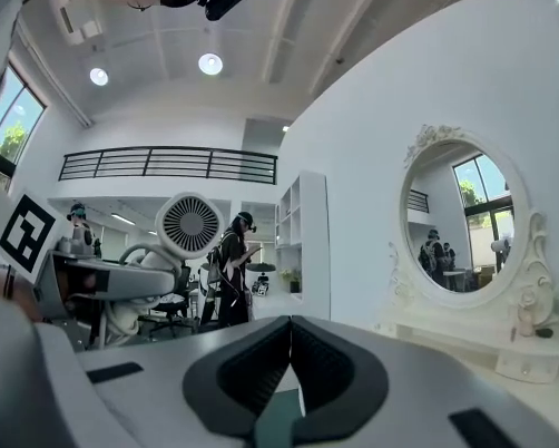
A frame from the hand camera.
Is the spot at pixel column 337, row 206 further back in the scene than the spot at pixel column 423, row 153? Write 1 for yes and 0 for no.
1
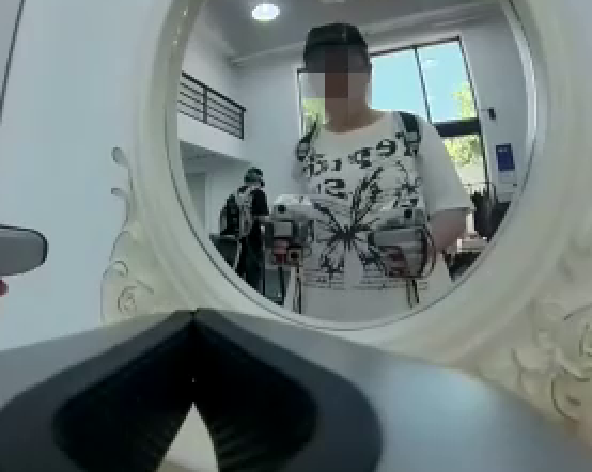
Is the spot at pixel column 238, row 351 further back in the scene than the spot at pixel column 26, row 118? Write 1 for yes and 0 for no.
0
